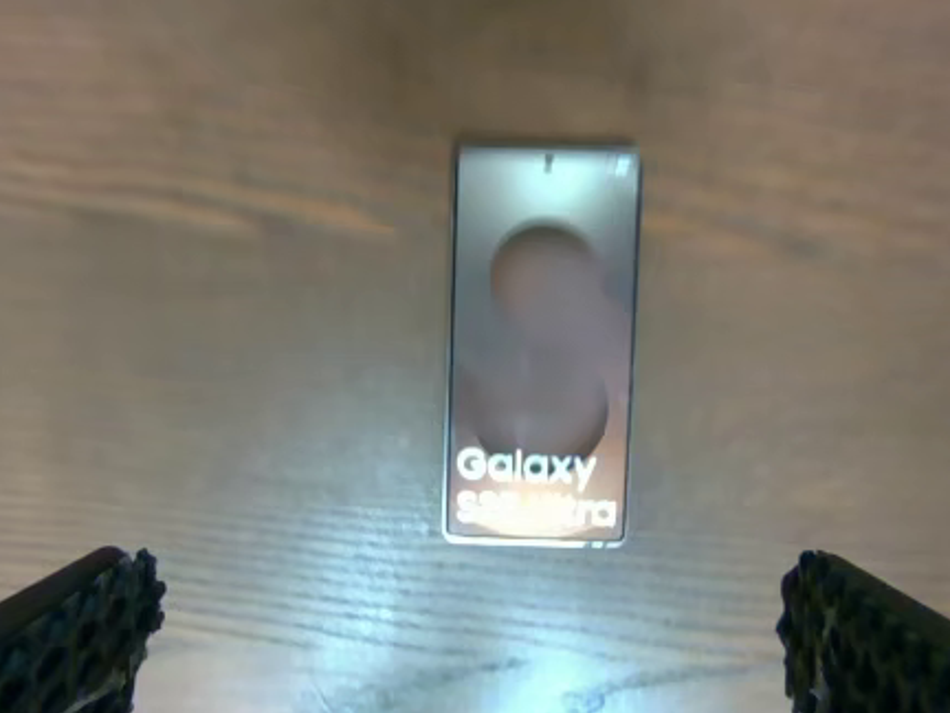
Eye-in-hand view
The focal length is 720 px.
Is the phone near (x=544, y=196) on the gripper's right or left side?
right
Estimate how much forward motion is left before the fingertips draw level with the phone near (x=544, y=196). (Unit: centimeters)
22.4
